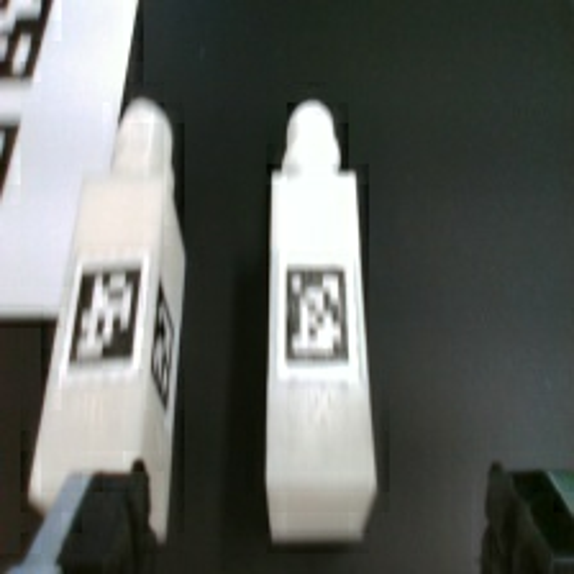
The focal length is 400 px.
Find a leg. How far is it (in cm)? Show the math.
Location: (316, 321)
Opposite edges: (270, 321), (362, 321)
Apparent size = 362 - 270 = 92 px
Real size ~ 2.8 cm
Depth = focal length * real size / apparent size = 400 * 2.8 / 92 = 12.2 cm
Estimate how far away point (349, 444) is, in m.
0.112
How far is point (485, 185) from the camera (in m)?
0.183
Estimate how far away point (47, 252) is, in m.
0.170
